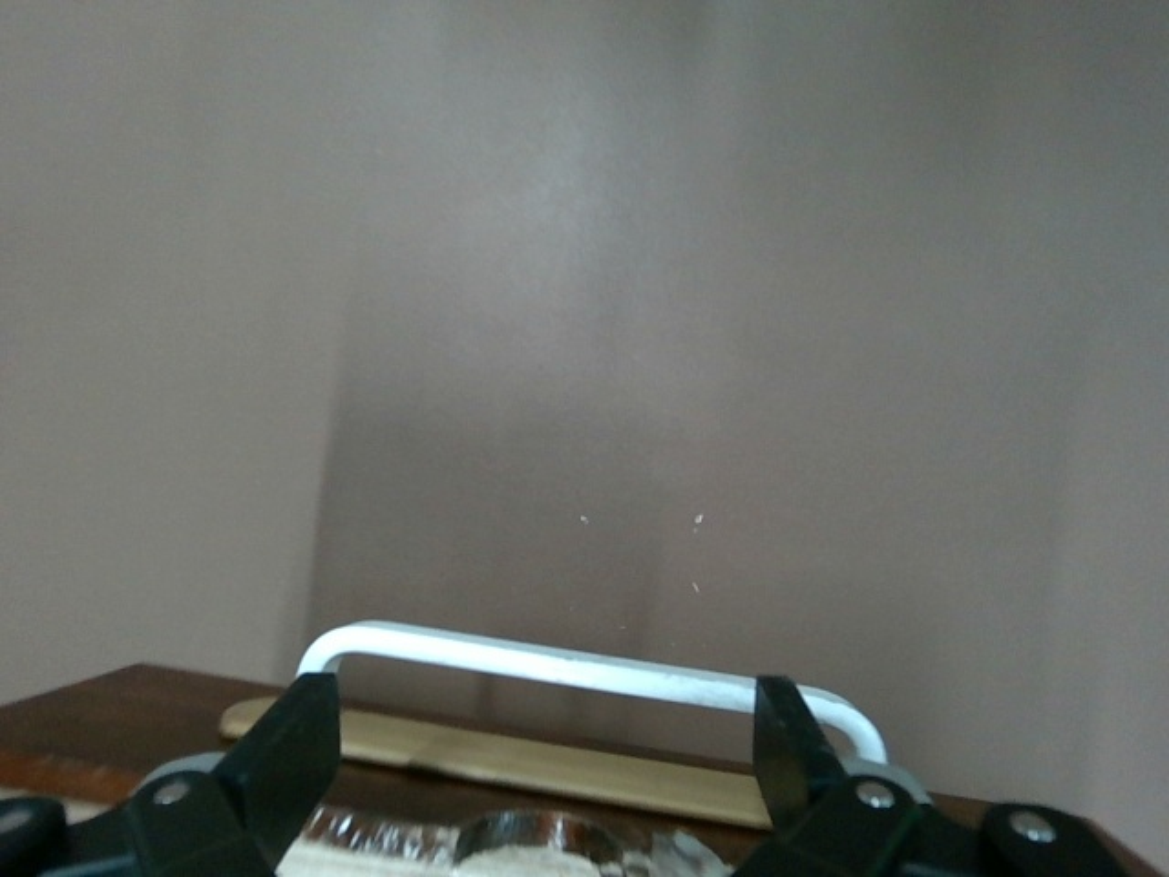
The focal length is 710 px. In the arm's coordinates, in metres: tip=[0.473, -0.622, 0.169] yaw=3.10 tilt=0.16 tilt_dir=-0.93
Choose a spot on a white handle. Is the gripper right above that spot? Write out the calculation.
White handle: at (570, 667)
Spot straight below the gripper: (606, 586)
Offset right in the picture ≈ -0.004 m
Offset up in the picture ≈ -0.009 m
Picture right, in the arm's axes = (cos(yaw), sin(yaw)) = (cos(3.10), sin(3.10)) = (-0.999, 0.042)
Picture up, in the arm's axes = (-sin(yaw), cos(yaw)) = (-0.042, -0.999)
Move = offset right × picture right + offset up × picture up = -0.004 × (-0.999, 0.042) + (-0.009) × (-0.042, -0.999) = (0.004, 0.009) m
New position = tip + move = (0.473, -0.622) + (0.004, 0.009) = (0.477, -0.613) m
Length of the move = √(0.004² + 0.009²) = 0.010 m
Lined up (within 0.02 m)? 0.010 < 0.02, so yes
